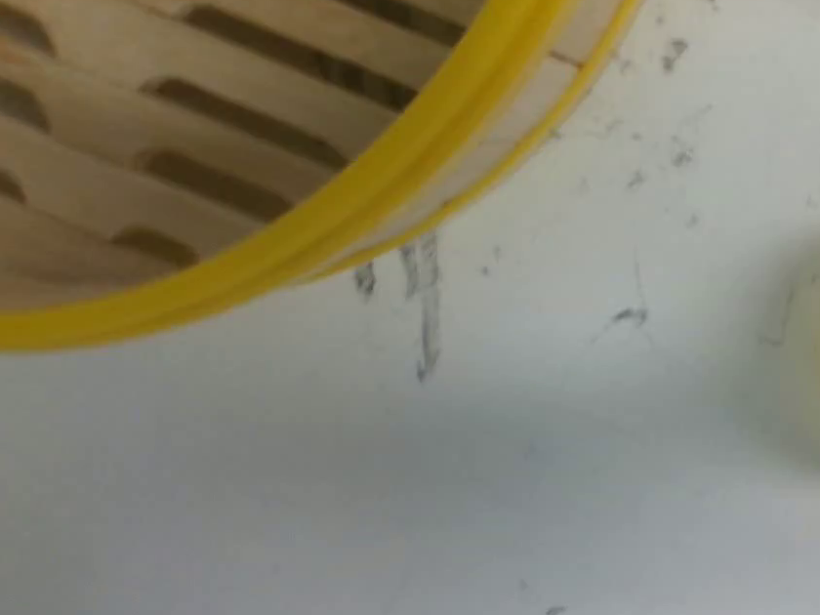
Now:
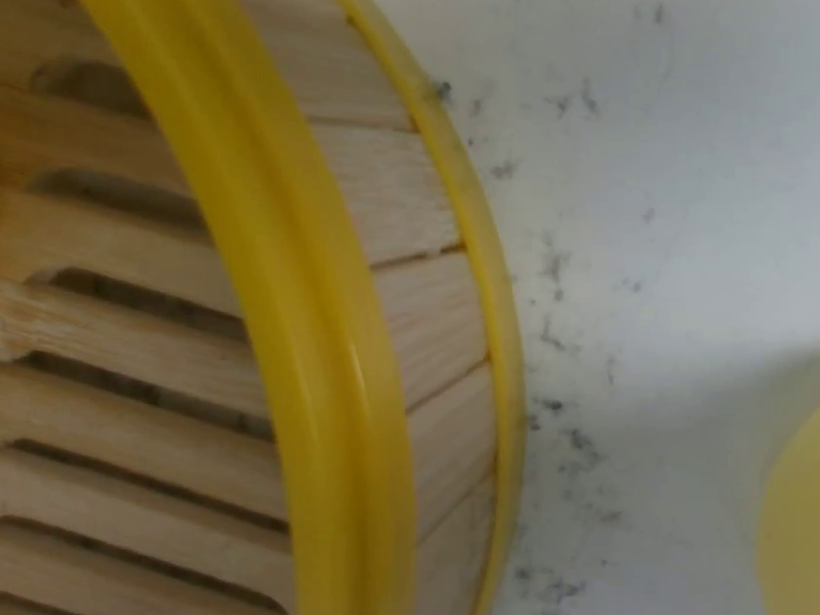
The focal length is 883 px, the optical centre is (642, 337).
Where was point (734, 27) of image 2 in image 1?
out of view
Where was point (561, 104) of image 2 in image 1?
out of view
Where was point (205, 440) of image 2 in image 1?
out of view
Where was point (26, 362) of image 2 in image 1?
out of view
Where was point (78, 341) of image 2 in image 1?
out of view
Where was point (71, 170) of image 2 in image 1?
out of view
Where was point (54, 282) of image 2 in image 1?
out of view
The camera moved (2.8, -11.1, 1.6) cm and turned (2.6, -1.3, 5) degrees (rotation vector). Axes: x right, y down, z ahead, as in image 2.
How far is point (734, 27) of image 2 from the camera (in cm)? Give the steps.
Match in image 1: out of view, so can't triangulate
Depth ~ 13.4 cm
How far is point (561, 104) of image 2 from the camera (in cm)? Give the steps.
Match in image 1: out of view, so can't triangulate
Depth ~ 14.0 cm
